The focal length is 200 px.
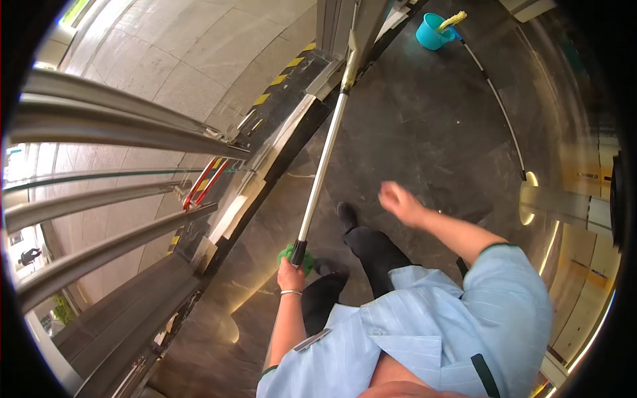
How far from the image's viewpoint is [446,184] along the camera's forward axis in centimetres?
116.9

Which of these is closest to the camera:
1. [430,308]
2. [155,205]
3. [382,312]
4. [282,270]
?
[430,308]

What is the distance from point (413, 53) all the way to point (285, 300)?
5.436 feet

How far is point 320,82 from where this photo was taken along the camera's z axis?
105.8cm

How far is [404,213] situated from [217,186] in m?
1.02

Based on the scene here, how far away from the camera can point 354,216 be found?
1146 millimetres

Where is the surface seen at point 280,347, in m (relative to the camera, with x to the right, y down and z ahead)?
(-0.085, 0.352, 0.398)

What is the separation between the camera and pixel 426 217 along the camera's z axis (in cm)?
42.8

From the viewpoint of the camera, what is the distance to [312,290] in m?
0.71

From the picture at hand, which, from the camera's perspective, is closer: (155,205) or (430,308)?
(430,308)

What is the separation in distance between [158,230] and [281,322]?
36.1cm

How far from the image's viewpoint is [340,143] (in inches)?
43.13

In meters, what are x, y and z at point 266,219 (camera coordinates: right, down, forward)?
(-0.290, 0.100, 1.176)

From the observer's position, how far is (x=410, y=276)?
471 mm

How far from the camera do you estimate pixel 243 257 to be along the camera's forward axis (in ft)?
3.98

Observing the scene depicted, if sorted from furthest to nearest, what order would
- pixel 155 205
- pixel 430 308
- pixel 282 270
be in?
pixel 155 205
pixel 282 270
pixel 430 308

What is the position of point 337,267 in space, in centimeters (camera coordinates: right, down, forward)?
(13.3, 39.9, 120.7)

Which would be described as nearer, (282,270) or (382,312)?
(382,312)

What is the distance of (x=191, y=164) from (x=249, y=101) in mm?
542

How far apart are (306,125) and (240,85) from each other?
511 mm

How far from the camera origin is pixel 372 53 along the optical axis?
1.04 m

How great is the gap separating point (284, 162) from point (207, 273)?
93.1cm
